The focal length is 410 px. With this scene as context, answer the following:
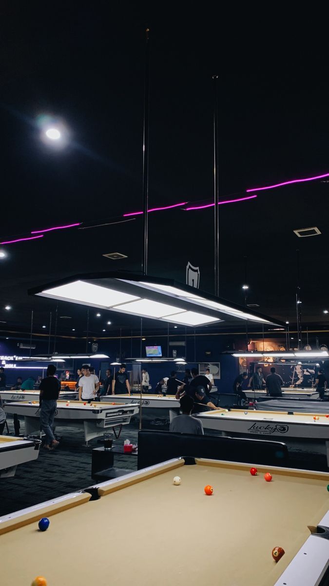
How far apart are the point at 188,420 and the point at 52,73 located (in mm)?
3481

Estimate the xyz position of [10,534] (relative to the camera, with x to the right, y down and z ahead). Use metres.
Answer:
(-0.66, 1.04, 1.75)

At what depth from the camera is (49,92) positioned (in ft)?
8.68

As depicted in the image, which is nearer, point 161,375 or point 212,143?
point 212,143

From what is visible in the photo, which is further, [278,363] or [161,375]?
[161,375]

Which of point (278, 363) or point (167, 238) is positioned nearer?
point (167, 238)

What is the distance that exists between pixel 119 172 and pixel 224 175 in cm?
96

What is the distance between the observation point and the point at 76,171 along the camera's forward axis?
3.65 metres

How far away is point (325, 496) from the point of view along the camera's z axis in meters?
2.30

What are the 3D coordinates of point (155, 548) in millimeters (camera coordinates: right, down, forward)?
(-37, 1012, 1614)

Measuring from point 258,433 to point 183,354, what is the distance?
1163 cm

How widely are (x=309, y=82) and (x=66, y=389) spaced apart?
49.4 ft

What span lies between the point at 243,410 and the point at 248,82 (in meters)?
6.07

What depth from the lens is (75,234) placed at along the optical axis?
518 cm

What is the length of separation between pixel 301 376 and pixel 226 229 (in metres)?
12.4

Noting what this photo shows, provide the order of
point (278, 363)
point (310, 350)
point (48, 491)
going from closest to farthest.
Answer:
point (48, 491), point (310, 350), point (278, 363)

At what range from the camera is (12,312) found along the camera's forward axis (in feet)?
40.9

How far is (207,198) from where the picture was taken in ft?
13.7

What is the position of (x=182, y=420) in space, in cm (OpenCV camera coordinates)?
(19, 140, 446)

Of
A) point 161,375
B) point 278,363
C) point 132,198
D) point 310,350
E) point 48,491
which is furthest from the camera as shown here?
point 161,375

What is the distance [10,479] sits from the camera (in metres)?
5.70

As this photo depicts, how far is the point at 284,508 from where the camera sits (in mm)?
2113

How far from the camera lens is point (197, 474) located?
2807 millimetres
